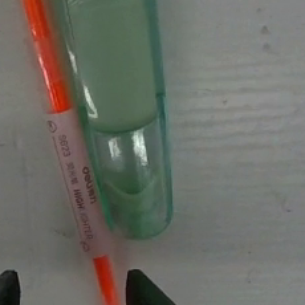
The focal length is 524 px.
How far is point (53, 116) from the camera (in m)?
0.15
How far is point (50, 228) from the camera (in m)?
0.17
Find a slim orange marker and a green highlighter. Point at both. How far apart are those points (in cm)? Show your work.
Slim orange marker: pixel (71, 153), depth ≈ 15.4 cm
Green highlighter: pixel (118, 106), depth ≈ 14.0 cm
Gap in the image plane ≈ 1.7 cm
Depth gap = 15.4 − 14.0 = 1.4 cm
Distance = √(gap in the image plane² + depth gap²) = √(1.7² + 1.4²) = 2.2 cm
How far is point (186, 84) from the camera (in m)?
0.15
